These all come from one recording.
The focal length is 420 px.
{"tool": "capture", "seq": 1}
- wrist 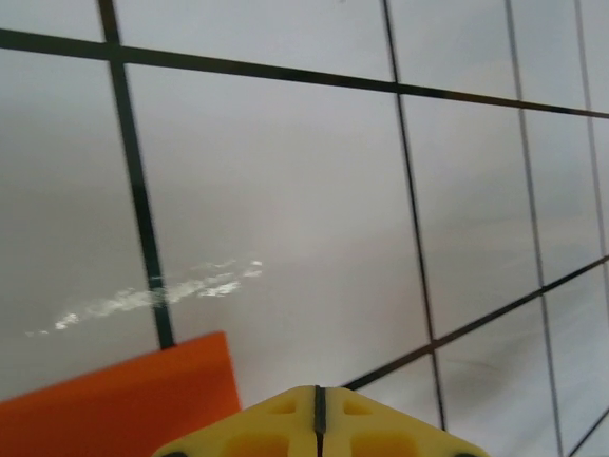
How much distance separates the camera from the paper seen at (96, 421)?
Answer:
The distance from the camera to the paper seen at (96, 421) comes out to 0.090 m.
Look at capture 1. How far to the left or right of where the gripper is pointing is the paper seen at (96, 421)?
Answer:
The side offset from the fingertips to the paper seen at (96, 421) works out to 0.049 m left.
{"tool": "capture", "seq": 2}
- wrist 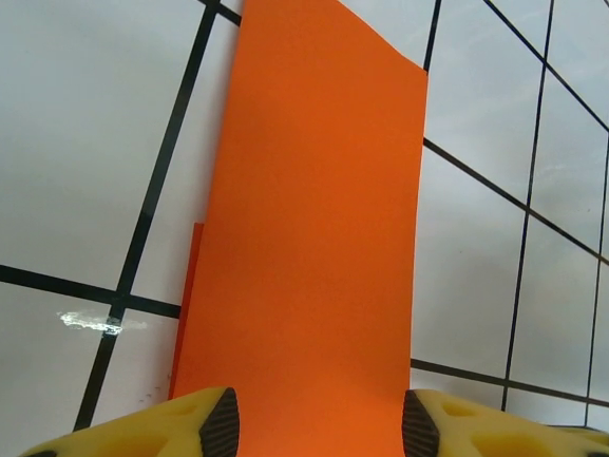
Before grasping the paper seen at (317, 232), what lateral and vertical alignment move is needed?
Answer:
In the wrist camera view, aligning the jaws with the paper seen at (317, 232) takes a move of 0.001 m left and 0.011 m up.
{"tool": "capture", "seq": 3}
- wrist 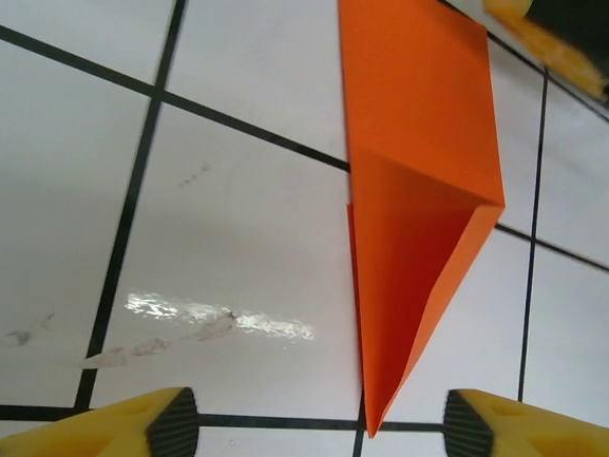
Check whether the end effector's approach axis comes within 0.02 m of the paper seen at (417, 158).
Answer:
no
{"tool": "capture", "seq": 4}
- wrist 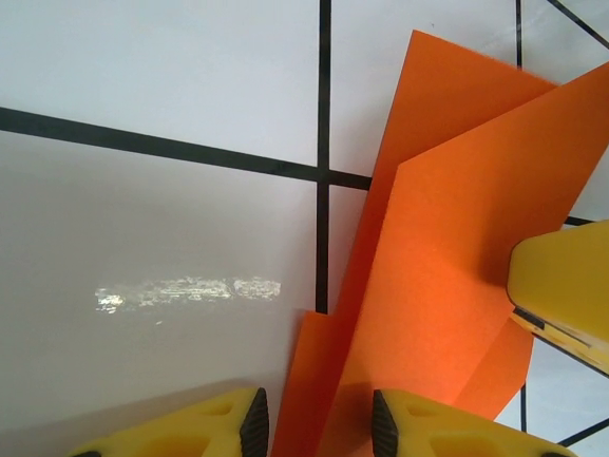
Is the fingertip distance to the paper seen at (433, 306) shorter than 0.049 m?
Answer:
yes
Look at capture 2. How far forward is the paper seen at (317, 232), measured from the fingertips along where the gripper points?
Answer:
Depth-wise, along the approach, the paper seen at (317, 232) lies in front of the fingers by 0.074 m.
